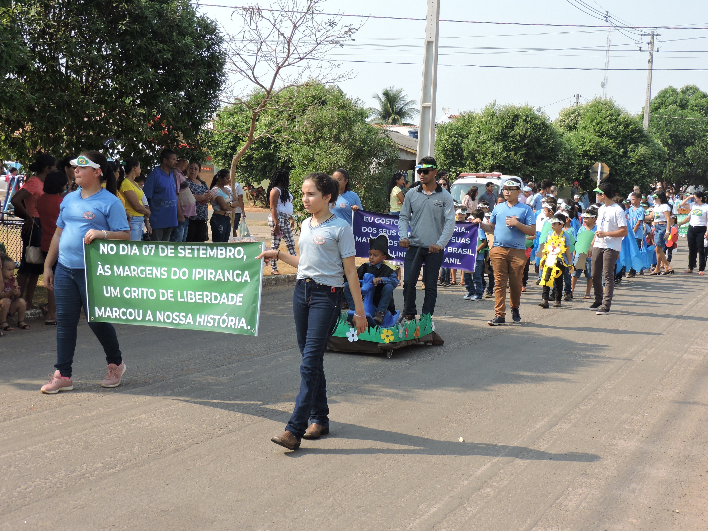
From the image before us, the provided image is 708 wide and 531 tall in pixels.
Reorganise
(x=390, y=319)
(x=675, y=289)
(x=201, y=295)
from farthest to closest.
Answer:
(x=675, y=289) > (x=390, y=319) > (x=201, y=295)

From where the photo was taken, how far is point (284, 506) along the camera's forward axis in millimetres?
4195

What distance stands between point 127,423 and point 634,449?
3.87 m

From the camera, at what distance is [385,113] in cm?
6523

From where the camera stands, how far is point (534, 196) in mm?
18692

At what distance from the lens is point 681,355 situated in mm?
8767

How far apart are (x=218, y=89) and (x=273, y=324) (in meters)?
4.67

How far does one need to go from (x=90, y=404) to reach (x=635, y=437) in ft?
14.5

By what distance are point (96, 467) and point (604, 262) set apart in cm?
879

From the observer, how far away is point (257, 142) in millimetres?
40077

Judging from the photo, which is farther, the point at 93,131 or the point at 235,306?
the point at 93,131

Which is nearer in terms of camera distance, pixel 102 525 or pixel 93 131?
pixel 102 525

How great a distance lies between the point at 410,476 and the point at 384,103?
6263cm

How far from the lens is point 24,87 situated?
972cm

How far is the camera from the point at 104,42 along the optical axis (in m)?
10.8

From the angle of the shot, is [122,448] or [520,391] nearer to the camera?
[122,448]

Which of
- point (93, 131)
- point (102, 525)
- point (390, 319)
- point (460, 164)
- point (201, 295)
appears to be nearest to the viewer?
point (102, 525)

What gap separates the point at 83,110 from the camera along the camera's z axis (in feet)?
35.4

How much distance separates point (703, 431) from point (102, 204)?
543 cm

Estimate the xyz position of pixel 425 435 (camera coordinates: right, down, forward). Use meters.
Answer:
(0.55, 1.31, 5.51)

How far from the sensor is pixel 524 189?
75.3 ft

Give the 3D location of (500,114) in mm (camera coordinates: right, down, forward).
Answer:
(7524, -7764, 36582)

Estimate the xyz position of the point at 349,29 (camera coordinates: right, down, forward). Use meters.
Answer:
(-0.09, -4.56, 13.84)
